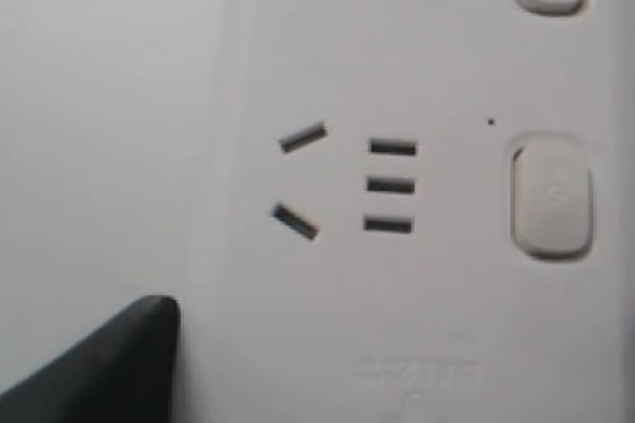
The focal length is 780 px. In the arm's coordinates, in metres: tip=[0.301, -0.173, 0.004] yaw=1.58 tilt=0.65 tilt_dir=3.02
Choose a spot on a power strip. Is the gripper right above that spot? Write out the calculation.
Power strip: at (416, 354)
Going straight down, the gripper lands at: (419, 381)
Offset right in the image ~ -0.002 m
Offset up in the image ~ 0.003 m
Image right, in the arm's axes = (cos(yaw), sin(yaw)) = (cos(1.58), sin(1.58)) = (-0.009, 1.000)
Image up, in the arm's axes = (-sin(yaw), cos(yaw)) = (-1.000, -0.009)
Move = offset right * image right + offset up * image up = -0.002 * (-0.009, 1.000) + 0.003 * (-1.000, -0.009) = (-0.003, -0.002) m
Target = tip + move = (0.301, -0.173) + (-0.003, -0.002) = (0.298, -0.175) m
Length of the move = sqrt((-0.003)**2 + (-0.002)**2) = 0.004 m
Lined up (within 0.02 m)? 0.004 < 0.02, so yes
